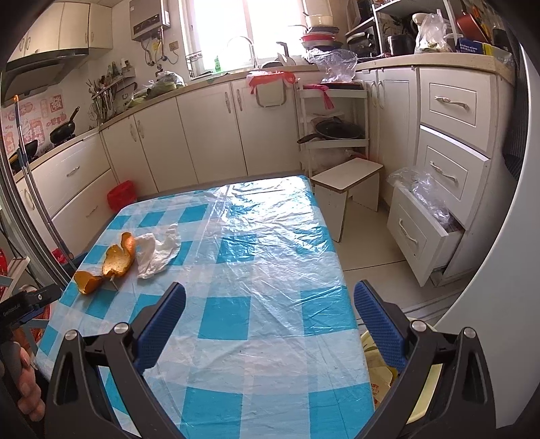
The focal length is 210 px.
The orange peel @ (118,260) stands 3.1 cm high.
